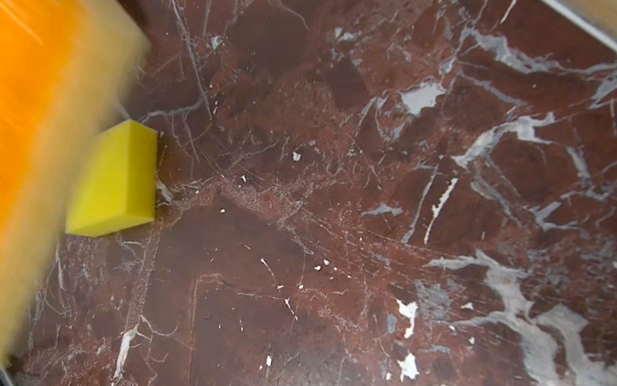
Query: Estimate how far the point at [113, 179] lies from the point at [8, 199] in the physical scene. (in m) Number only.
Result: 0.194
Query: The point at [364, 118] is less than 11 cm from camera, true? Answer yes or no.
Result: No
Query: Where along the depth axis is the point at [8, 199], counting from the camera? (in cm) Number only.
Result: 12.6
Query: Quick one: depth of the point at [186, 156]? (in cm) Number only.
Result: 31.0
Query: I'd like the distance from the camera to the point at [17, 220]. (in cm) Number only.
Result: 12.9
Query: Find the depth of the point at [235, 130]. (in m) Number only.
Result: 0.287
